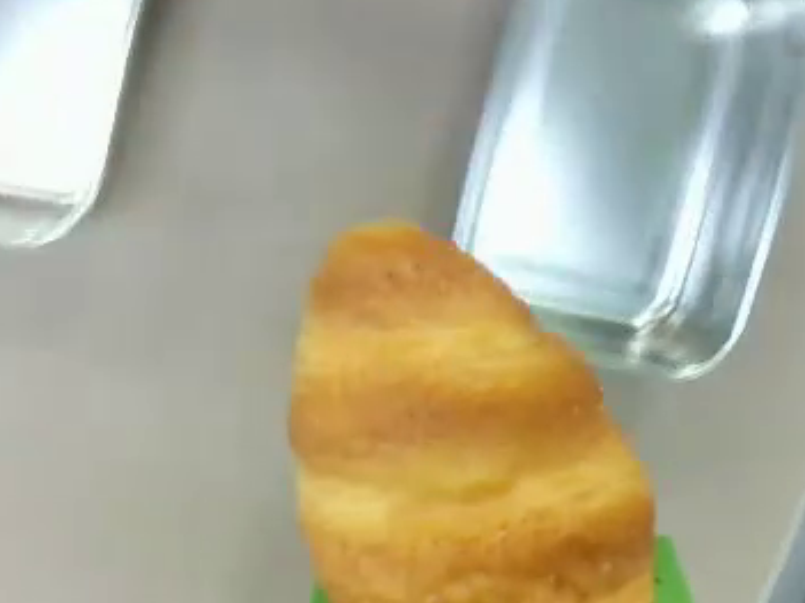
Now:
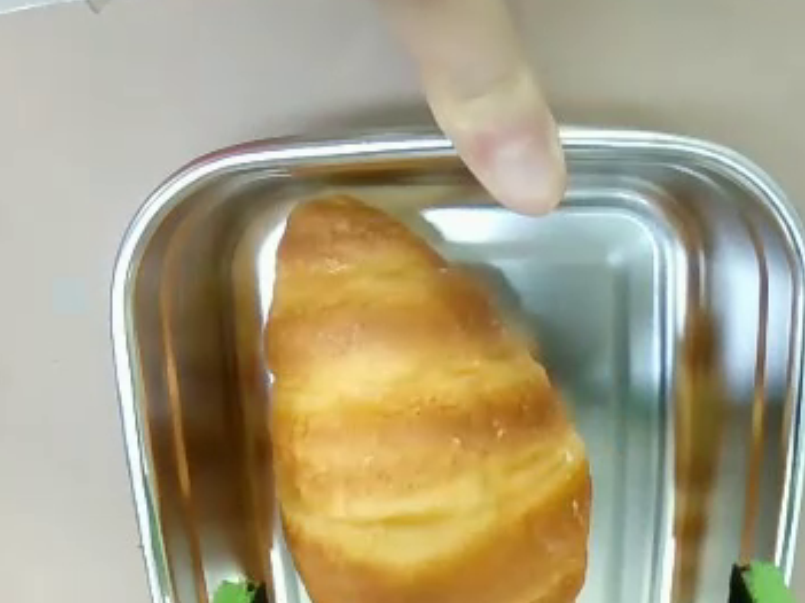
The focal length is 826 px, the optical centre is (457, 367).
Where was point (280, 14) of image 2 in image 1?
out of view
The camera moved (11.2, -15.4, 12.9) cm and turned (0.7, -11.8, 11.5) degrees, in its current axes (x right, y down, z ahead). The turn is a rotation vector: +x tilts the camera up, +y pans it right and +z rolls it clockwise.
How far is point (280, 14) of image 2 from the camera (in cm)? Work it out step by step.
Match in image 1: out of view, so can't triangulate
Estimated depth ≈ 17.7 cm
